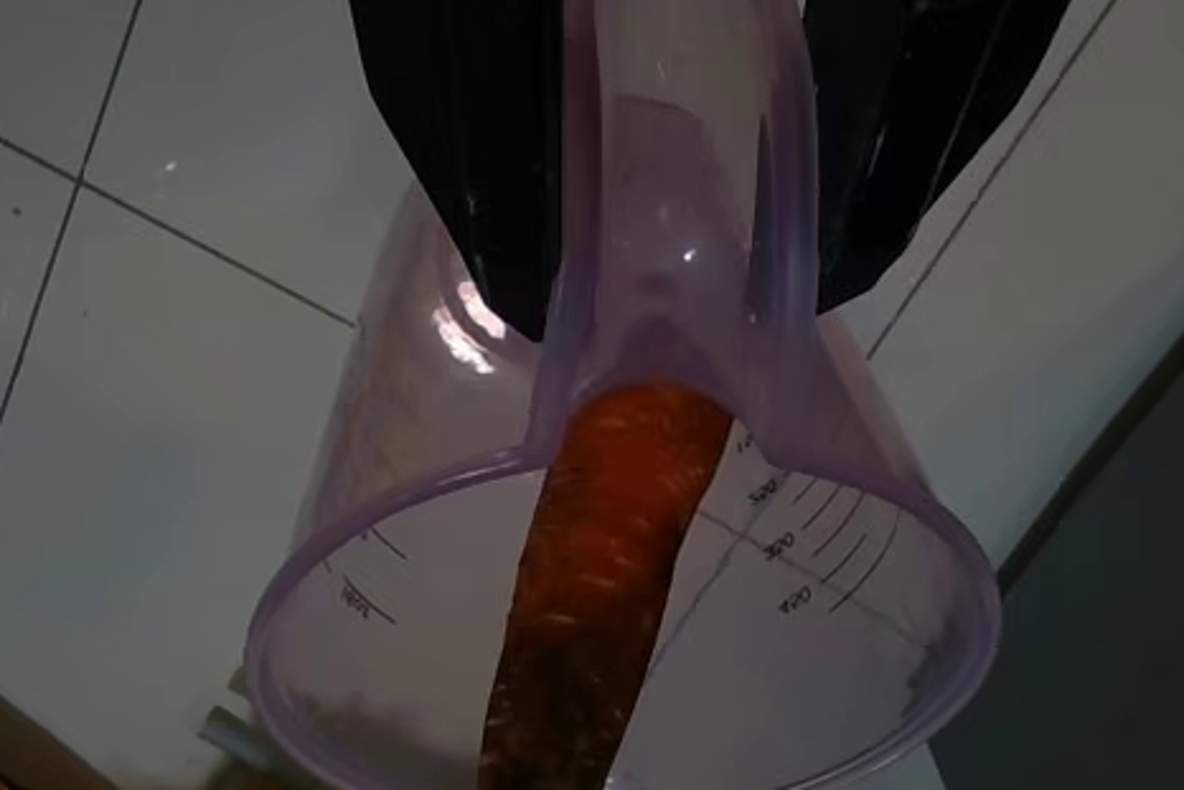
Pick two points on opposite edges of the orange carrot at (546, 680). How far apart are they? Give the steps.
True size: about 1.4 cm
Opposite edges: (499, 664), (631, 710)
Apparent size = sqrt((631 - 499)^2 + (710 - 664)^2) = 140 px
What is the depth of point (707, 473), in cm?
9.0
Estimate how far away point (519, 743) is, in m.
0.098
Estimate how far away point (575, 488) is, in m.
0.085
